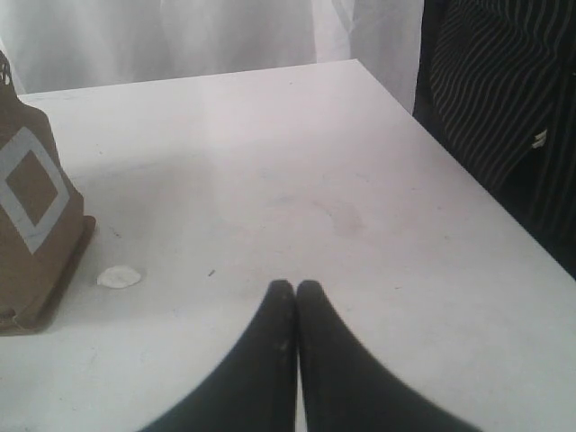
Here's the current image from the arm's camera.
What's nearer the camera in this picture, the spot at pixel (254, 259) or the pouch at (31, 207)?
pouch at (31, 207)

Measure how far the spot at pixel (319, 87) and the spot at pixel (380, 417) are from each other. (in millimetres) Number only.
612

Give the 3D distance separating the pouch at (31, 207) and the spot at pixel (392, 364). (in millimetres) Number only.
262

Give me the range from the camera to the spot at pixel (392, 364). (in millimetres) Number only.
281

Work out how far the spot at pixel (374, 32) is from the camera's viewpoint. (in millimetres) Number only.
785

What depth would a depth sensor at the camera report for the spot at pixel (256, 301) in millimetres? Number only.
326

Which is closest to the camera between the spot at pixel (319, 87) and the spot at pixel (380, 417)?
spot at pixel (380, 417)

